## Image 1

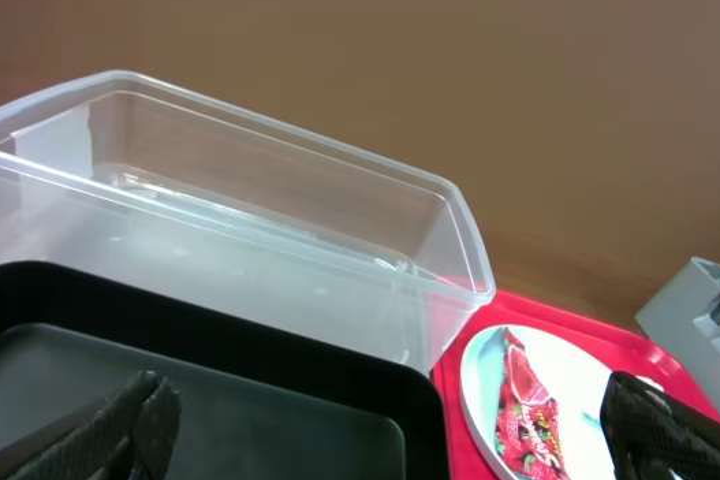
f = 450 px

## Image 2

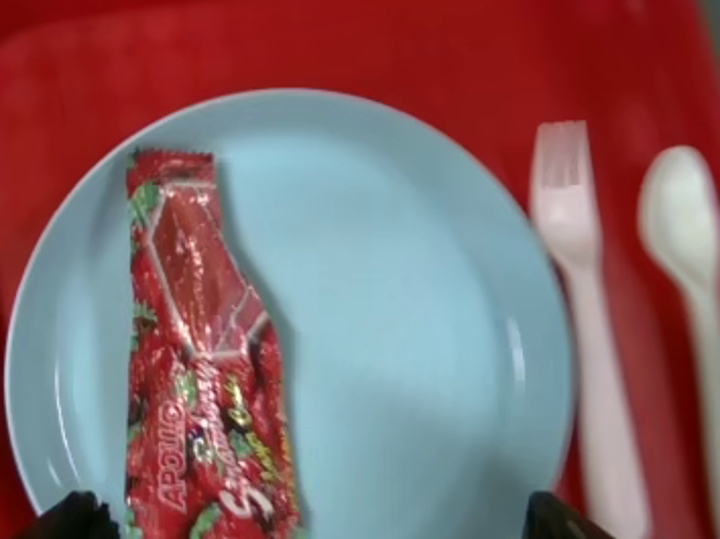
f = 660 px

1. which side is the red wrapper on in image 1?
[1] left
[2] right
[2]
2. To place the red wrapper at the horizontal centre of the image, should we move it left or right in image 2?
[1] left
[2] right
[2]
